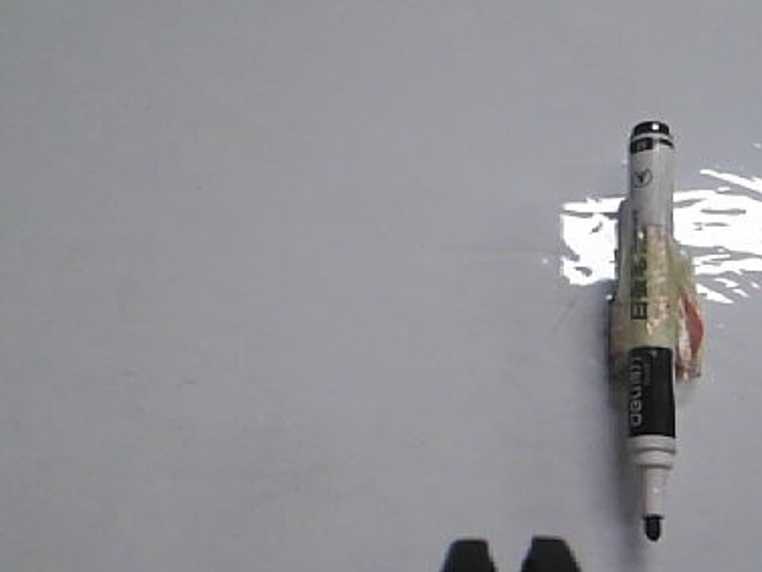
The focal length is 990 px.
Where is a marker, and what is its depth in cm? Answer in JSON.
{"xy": [647, 241], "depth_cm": 31.7}
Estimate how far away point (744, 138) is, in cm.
36.4
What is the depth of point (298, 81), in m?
0.372
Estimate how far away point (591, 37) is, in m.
0.381
